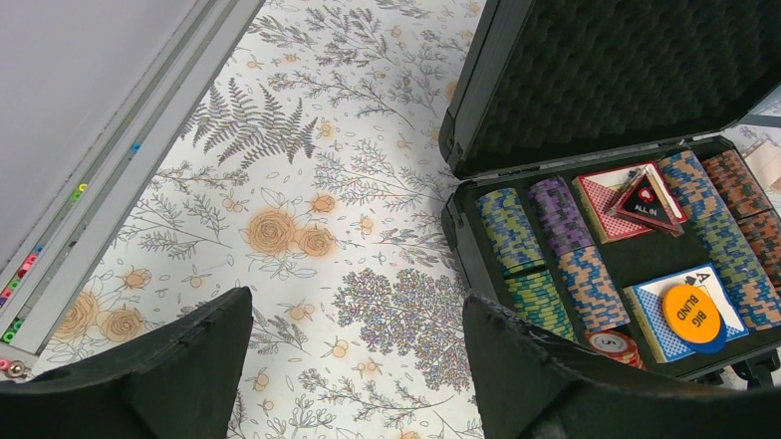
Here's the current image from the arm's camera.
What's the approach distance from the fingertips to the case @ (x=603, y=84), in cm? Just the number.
24.6

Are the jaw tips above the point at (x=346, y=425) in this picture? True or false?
True.

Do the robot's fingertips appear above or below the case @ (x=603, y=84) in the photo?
Below.

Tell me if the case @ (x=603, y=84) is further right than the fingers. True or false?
True.

